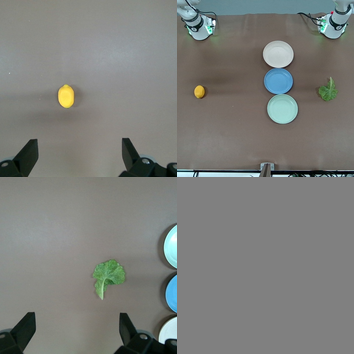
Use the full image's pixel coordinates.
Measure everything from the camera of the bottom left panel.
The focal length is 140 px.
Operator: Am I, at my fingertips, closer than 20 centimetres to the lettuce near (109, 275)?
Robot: No
